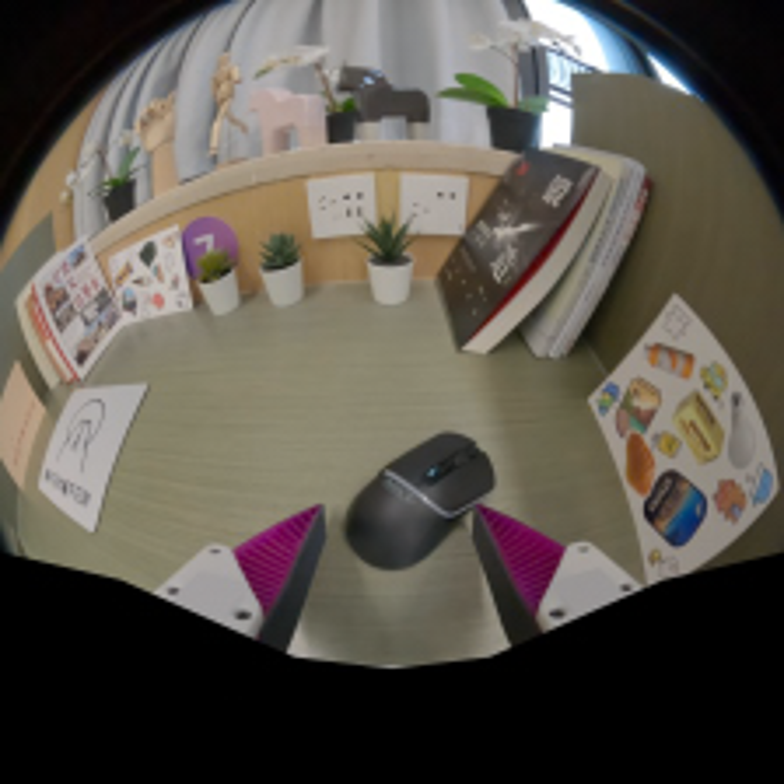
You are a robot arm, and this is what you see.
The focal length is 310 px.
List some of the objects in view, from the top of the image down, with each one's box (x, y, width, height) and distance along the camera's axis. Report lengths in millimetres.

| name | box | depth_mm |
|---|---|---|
| black hardcover book | [438, 150, 160, 196] | 232 |
| white power outlet | [308, 175, 70, 63] | 334 |
| white power outlet | [399, 175, 70, 59] | 338 |
| potted succulent plant | [357, 214, 56, 90] | 363 |
| purple round sticker | [182, 217, 56, 63] | 346 |
| potted succulent plant | [259, 234, 45, 74] | 350 |
| potted succulent plant | [196, 248, 46, 67] | 356 |
| black computer mouse | [346, 434, 148, 136] | 172 |

